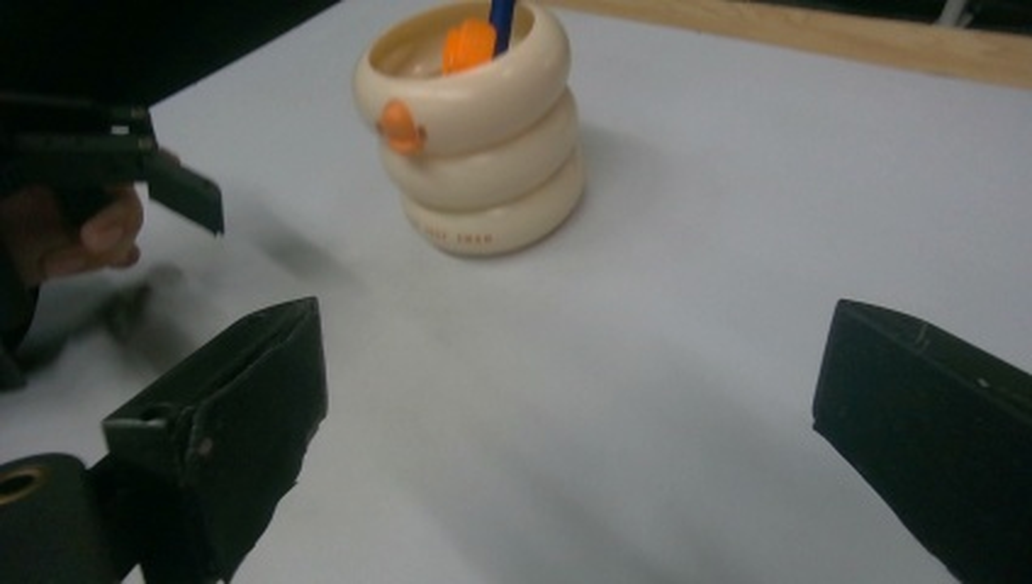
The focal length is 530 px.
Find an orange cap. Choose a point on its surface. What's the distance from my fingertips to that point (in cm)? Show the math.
Where the fingertips would meet: at (557, 322), depth ≈ 11.2 cm
Orange cap: at (470, 37), depth ≈ 21.6 cm
Ahead = object depth − fingertip depth = 21.6 − 11.2 = 10.4 cm
Right of the fingertips ≈ -2.7 cm
Down from the fingertips ≈ -11.1 cm
Distance = √(ahead² + right² + down²) = √(10.4² + (-2.7)² + (-11.1)²) = 15.4 cm
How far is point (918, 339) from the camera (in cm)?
7.1
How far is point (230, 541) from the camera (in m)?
0.063
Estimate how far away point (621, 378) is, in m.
0.222
